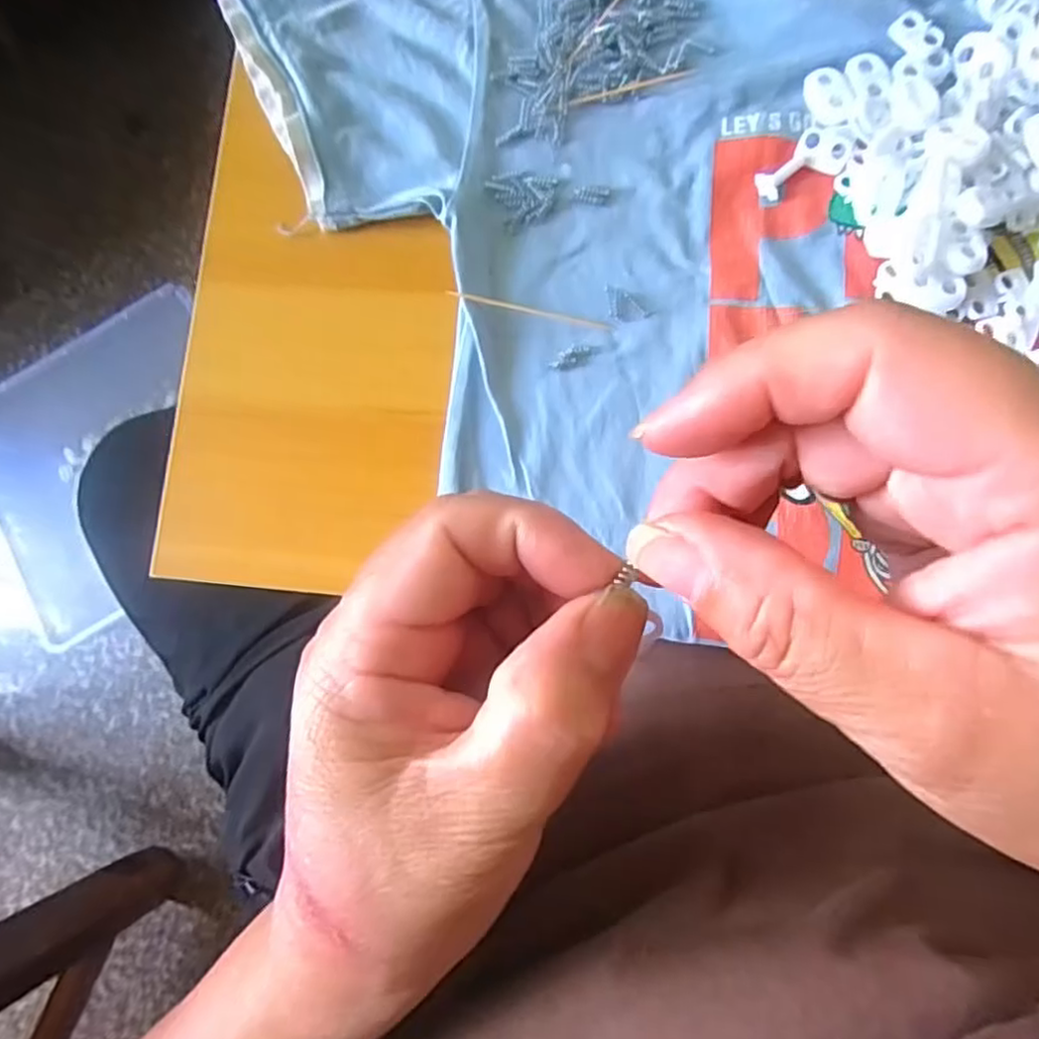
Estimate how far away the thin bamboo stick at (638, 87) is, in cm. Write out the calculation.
Edge pixels: (570, 103), (693, 71)
Real size ≈ 4.9 cm
Size in the image = √((693 - 570)² + (103 - 71)²) = 127 px
Focal length ≈ 660 px
Distance = focal length × real size / size in the image = 660 × 4.9 / 127 = 25.5 cm
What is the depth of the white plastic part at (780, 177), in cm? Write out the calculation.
Edge pixels: (754, 185), (810, 160)
Real size ≈ 2.3 cm
Size in the image = √((810 - 754)² + (185 - 160)²) = 61 px
Distance = focal length × real size / size in the image = 660 × 2.3 / 61 = 24.9 cm
